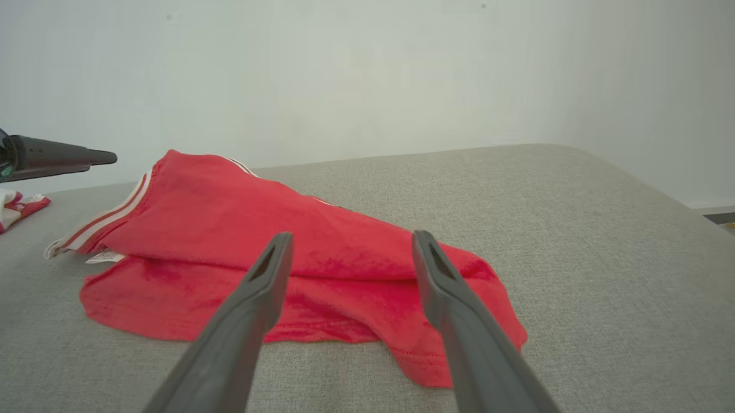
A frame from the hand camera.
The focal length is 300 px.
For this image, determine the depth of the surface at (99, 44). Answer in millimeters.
Estimated at 542 mm.

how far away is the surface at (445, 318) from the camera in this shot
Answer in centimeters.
Roughly 8.0 cm.

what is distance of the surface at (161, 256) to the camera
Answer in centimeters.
Estimated at 24.9 cm.

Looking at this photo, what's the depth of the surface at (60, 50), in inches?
Roughly 21.4 in.

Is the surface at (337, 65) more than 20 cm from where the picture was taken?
yep

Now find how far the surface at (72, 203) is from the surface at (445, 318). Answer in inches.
My estimate is 22.4 in.

